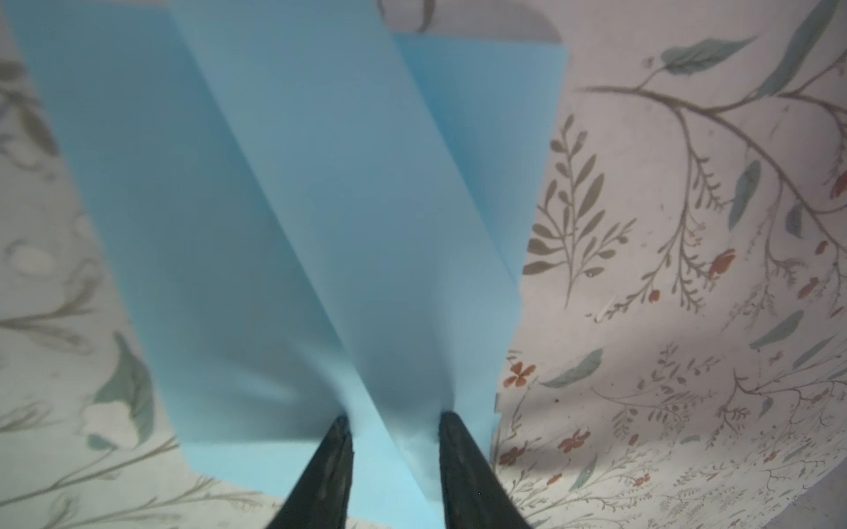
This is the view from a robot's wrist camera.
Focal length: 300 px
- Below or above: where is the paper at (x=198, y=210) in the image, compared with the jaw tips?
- Above
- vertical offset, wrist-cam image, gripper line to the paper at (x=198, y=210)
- Up by 7 cm
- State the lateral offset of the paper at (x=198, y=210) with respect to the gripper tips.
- Left by 4 cm
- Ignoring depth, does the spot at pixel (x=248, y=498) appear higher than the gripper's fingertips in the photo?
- No
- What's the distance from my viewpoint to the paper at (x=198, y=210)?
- 6 cm
